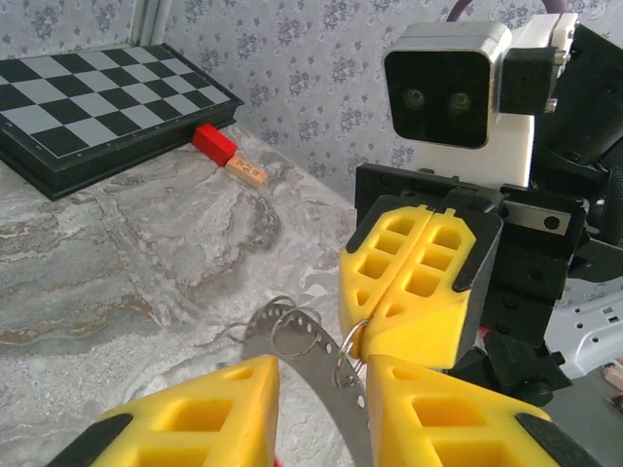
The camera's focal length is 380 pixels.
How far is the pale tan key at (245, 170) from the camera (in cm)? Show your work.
Real span ≈ 6.4 cm
Endpoints: (228, 159), (263, 182)
Span in the image = √((263 − 228)² + (182 − 159)²) = 42 px
Distance = focal length × real span / span in the image = 380 × 6.4 / 42 = 57.9 cm
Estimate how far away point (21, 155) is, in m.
0.39
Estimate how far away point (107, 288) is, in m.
0.37
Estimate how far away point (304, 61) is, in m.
0.67
